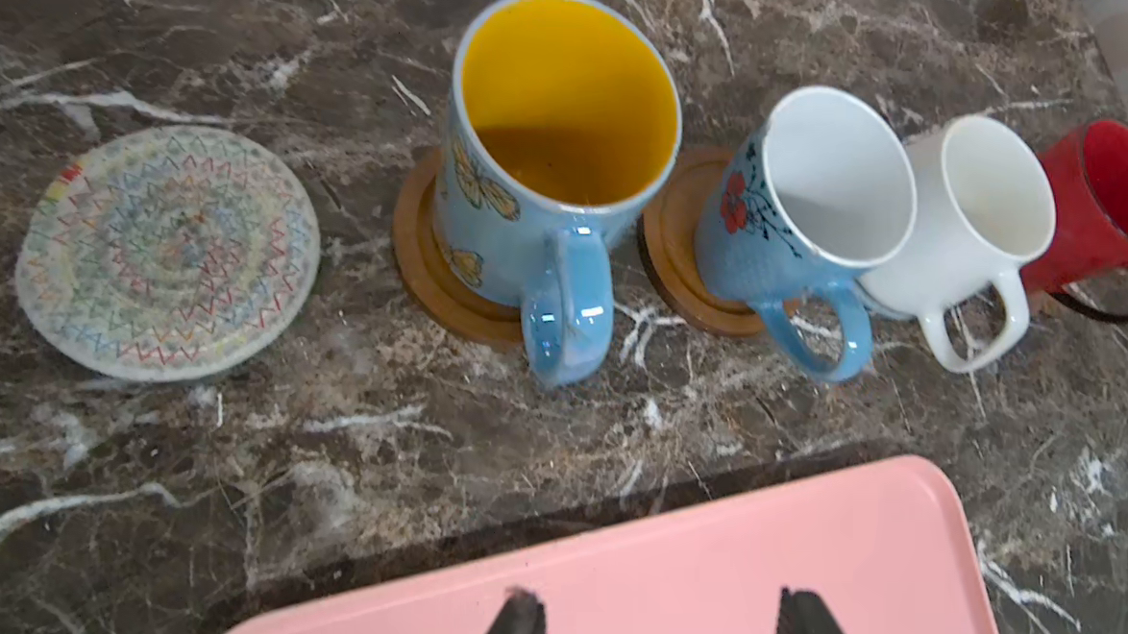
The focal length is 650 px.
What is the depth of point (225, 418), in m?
0.268
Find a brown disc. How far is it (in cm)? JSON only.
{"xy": [453, 304], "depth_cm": 30.7}
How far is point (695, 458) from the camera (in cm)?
33.9
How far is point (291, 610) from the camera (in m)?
0.243
